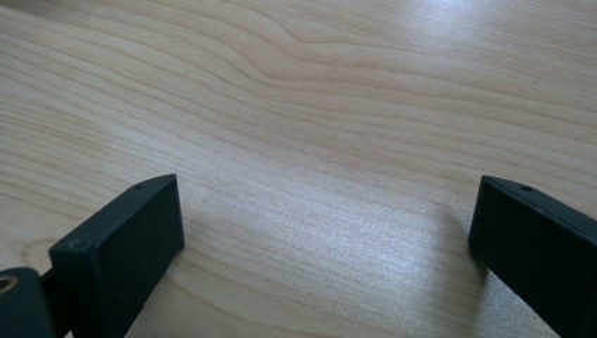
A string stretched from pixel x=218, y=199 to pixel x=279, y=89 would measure 0.053 metres.
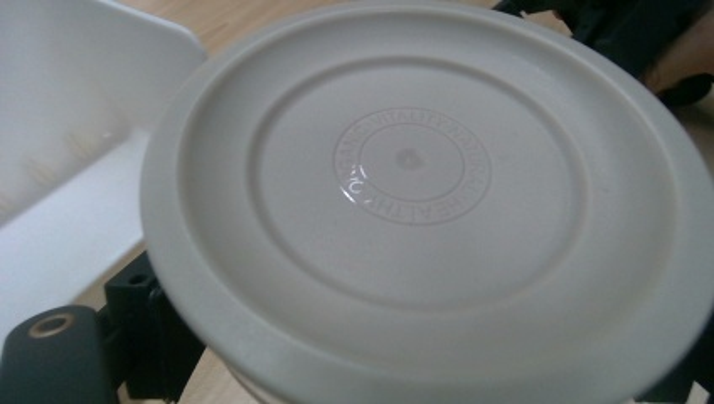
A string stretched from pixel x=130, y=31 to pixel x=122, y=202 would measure 0.094 metres.
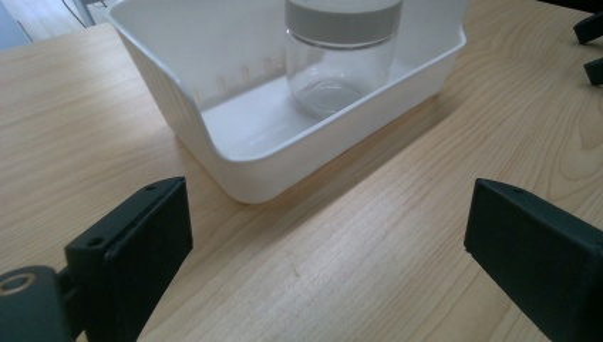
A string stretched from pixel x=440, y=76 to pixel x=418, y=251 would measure 0.144 metres.
